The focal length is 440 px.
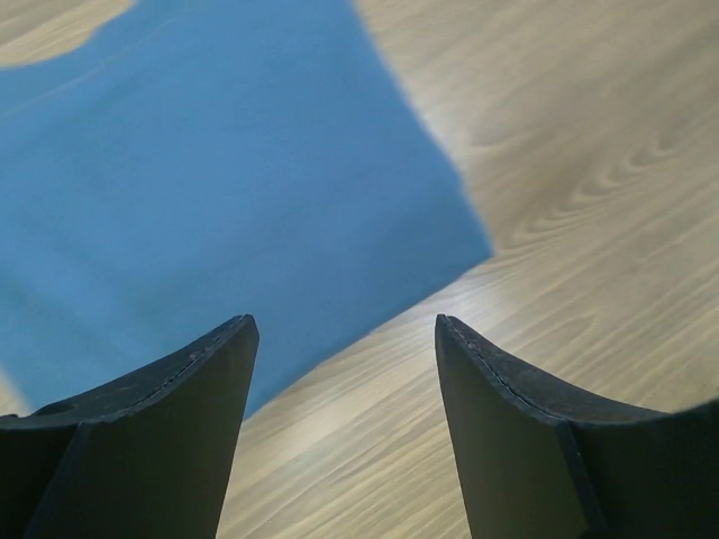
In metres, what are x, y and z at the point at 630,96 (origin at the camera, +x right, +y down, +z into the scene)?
(0.181, -0.121, 0.293)

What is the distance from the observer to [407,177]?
0.28 meters

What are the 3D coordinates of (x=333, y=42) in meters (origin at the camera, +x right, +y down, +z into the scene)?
(-0.018, -0.143, 0.267)

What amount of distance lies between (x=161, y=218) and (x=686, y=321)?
35.6cm

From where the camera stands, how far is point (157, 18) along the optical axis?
253 mm

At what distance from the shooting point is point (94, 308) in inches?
10.07

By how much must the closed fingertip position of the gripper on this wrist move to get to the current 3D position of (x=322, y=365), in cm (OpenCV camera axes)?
(-1.9, 4.0, 12.5)

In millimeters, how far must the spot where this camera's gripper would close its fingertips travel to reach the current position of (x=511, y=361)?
64

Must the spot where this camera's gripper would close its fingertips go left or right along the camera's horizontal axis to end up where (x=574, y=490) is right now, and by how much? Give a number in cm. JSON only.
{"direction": "right", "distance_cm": 3.4}

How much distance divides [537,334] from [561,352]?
21 mm

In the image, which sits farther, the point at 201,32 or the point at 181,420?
the point at 201,32

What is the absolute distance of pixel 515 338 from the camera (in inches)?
11.41

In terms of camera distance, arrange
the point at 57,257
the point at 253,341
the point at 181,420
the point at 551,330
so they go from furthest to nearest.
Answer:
1. the point at 551,330
2. the point at 57,257
3. the point at 253,341
4. the point at 181,420

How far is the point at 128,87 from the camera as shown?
0.25m

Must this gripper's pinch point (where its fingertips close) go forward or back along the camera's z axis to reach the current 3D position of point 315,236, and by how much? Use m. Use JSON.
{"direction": "forward", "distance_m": 0.121}

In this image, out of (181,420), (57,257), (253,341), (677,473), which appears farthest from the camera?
(57,257)

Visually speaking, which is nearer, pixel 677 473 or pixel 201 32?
pixel 677 473

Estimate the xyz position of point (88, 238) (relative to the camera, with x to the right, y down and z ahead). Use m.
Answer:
(-0.160, -0.022, 0.254)

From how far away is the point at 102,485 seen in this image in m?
0.06

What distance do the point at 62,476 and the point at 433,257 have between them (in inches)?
9.58

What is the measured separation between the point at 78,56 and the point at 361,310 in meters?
0.22

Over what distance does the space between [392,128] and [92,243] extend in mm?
191

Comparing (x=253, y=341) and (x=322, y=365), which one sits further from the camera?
(x=322, y=365)

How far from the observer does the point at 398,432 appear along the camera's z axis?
11.13 inches

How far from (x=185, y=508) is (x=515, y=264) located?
246mm

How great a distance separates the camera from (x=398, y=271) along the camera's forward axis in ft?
0.91

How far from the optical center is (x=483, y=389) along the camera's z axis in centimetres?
9.4
